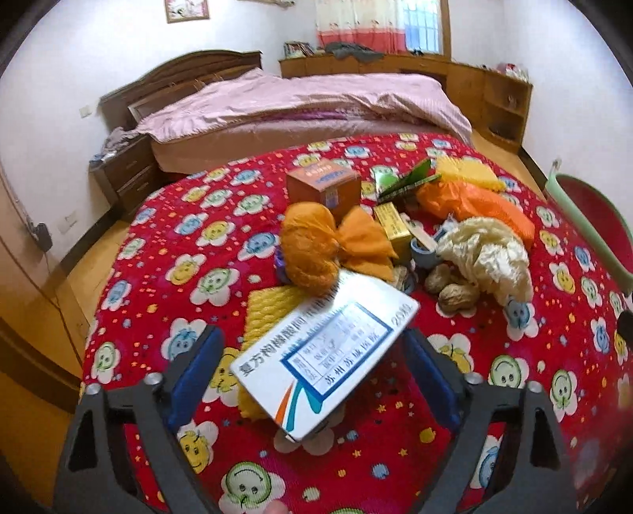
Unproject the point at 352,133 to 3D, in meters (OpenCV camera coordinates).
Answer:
(0.148, -0.490, 0.828)

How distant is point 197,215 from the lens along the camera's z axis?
0.259m

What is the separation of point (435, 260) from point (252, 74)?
115.25 inches

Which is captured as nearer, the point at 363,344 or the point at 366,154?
the point at 363,344

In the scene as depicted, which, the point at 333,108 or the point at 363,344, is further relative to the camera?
the point at 333,108

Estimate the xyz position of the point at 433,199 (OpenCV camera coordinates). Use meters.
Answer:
(0.106, -0.055, 0.193)

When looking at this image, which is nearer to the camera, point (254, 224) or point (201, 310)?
point (201, 310)

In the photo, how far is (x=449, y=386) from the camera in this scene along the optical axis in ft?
0.213

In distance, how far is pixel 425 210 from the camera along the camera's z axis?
0.216m

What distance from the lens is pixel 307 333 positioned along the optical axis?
112 mm

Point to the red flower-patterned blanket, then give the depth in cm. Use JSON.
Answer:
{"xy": [166, 237], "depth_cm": 23.9}

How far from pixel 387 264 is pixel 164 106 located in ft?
7.474

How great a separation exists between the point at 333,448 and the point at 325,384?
4.2cm

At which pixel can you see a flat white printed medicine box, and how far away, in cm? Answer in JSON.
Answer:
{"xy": [323, 362], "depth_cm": 10.1}

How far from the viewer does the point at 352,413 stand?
109mm

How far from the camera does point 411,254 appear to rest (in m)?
0.163

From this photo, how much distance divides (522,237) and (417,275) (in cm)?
10.8

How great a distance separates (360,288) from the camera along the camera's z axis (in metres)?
0.127

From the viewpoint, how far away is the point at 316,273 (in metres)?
0.118
